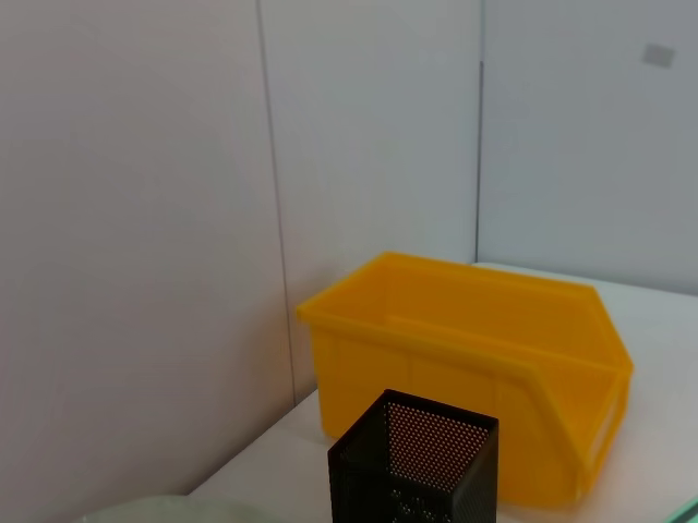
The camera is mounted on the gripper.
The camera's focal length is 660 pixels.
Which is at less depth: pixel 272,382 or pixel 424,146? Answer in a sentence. Between pixel 272,382 and pixel 424,146, the one closer to the camera is pixel 272,382.
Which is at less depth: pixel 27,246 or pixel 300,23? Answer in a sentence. Between pixel 27,246 and pixel 300,23, the one closer to the camera is pixel 27,246.
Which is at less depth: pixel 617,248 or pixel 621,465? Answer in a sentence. Between pixel 617,248 and pixel 621,465, the one closer to the camera is pixel 621,465.
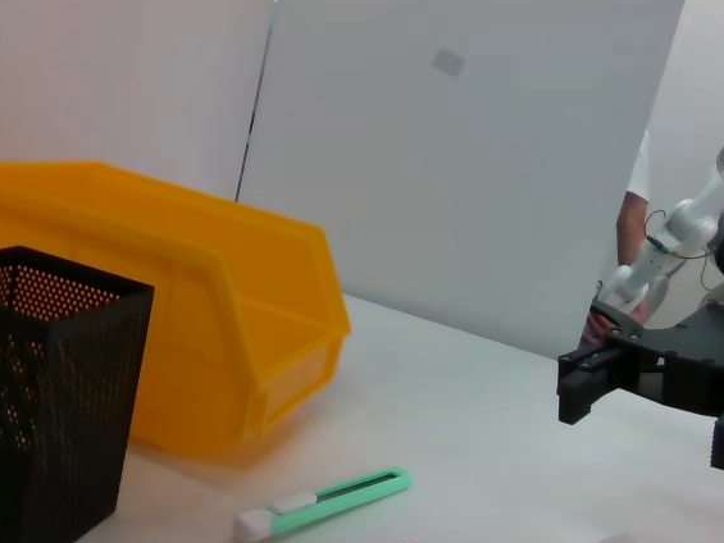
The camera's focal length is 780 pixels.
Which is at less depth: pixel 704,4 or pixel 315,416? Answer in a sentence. Between pixel 704,4 and pixel 315,416, the one closer to the camera is pixel 315,416.
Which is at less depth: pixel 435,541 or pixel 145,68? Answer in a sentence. Between pixel 435,541 and pixel 145,68, the one closer to the camera is pixel 435,541.
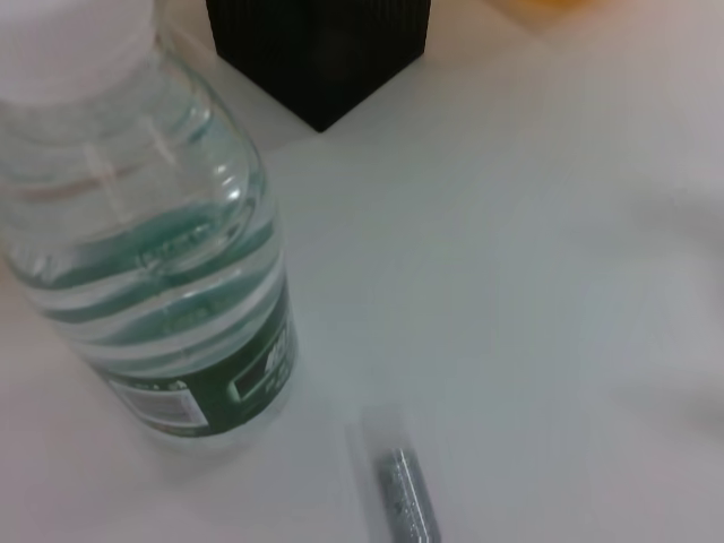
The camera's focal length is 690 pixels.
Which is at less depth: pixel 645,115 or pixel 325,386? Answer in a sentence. Between pixel 645,115 and pixel 325,386, the one closer to the camera is pixel 325,386.
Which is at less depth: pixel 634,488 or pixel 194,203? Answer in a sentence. Between pixel 634,488 and pixel 194,203, the one closer to the camera is pixel 194,203.
